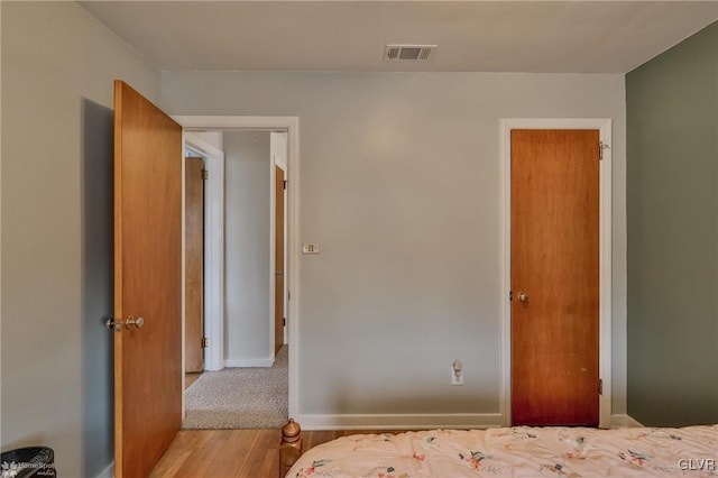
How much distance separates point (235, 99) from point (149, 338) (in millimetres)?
1598

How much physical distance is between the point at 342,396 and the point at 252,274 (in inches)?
62.6

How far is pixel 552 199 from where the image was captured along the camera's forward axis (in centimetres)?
246

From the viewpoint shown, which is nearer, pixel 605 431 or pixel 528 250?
pixel 605 431

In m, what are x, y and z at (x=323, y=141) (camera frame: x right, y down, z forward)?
(-0.24, -0.66, 2.47)

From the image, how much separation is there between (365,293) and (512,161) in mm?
1349

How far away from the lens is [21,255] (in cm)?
140

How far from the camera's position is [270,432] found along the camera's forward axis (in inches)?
95.6

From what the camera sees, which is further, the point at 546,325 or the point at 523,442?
the point at 546,325

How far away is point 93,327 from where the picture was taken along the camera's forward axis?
1823 millimetres

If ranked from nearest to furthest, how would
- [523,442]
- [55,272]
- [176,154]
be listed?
[523,442] → [55,272] → [176,154]

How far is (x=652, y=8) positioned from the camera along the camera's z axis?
1.75m

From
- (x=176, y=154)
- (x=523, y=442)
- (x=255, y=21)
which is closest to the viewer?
(x=523, y=442)

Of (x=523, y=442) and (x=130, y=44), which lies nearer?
(x=523, y=442)

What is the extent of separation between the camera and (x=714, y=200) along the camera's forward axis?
6.14 feet

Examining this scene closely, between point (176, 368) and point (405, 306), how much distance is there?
1.58 meters

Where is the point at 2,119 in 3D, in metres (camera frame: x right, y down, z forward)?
(-1.30, -0.44, 1.32)

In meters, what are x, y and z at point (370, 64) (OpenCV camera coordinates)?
(0.08, -1.12, 2.33)

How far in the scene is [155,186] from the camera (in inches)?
80.7

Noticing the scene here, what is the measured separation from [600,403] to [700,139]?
176 centimetres

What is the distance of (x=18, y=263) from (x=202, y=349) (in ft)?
7.53

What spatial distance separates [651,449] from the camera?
1138mm

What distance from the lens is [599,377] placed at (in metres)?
2.49
